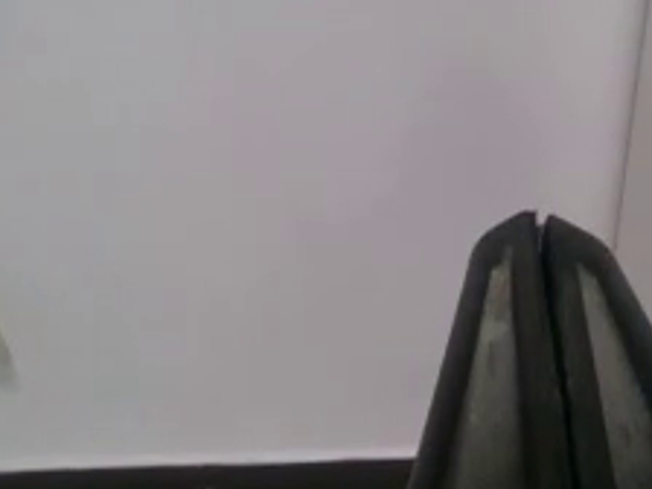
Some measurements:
Which of point [213, 219] and point [283, 10] is at the greater distance from the camera? Point [213, 219].
Say the depth of point [59, 411]. In inches, please. Round it. Spell it out. Twenty-nine inches.
Give me the range from the camera to point [248, 199]. In inches, please. Round it. Spell it out. Twenty-four inches.
Report the point-to-point distance between point [283, 10] and point [97, 21]. In inches, please. Round it. Spell it out. Four inches.
Are the camera and point [184, 144] separated by more than 50 inches? Yes or no? No.
How far from the camera would you say point [426, 318] is? In inches, please. Round it. Spell it out. Twenty-six inches.
If I'm looking through this camera, how far away is point [97, 21]? In inches, please. Round it. Spell it out. Twenty-one inches.
